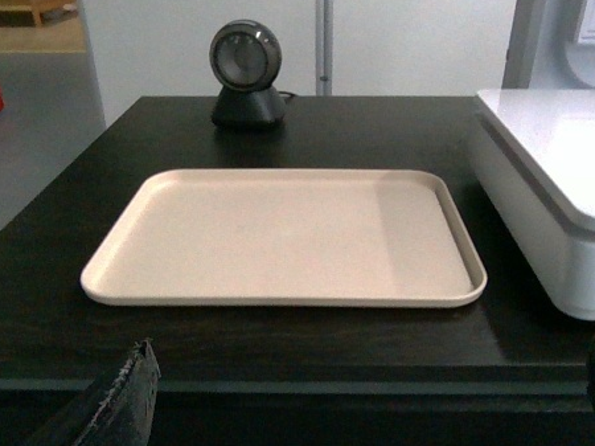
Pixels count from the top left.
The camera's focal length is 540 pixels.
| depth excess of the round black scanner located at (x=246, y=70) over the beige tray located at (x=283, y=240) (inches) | 9.1 |
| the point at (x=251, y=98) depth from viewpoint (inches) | 27.9 |
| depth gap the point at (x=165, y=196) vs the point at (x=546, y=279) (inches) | 7.4 |
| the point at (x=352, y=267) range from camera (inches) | 16.7 |
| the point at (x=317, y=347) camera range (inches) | 13.8 |
